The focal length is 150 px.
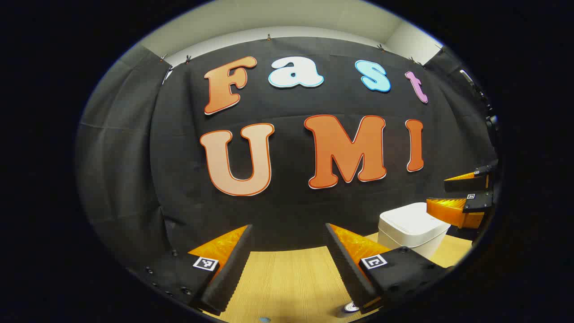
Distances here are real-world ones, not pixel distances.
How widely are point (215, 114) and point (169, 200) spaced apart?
18.79 inches

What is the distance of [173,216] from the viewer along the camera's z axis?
1.534 feet

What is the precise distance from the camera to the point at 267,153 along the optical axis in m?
0.488

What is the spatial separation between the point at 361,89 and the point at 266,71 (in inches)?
15.81

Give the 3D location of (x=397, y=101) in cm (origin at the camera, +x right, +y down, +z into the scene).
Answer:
(51.0, -33.3, 45.3)

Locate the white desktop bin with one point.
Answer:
[412,229]

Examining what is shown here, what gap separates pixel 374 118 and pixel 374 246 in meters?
0.555

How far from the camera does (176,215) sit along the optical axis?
0.476 metres

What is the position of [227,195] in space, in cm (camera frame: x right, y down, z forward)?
(-22.7, 13.2, 49.9)

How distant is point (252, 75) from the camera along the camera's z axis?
0.475m

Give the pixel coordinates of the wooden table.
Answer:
(287, 278)

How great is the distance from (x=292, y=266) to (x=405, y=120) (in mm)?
859

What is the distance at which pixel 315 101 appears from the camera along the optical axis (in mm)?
469

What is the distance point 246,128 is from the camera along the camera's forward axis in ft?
1.591

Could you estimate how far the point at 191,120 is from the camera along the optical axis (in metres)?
0.502

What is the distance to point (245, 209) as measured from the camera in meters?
0.500
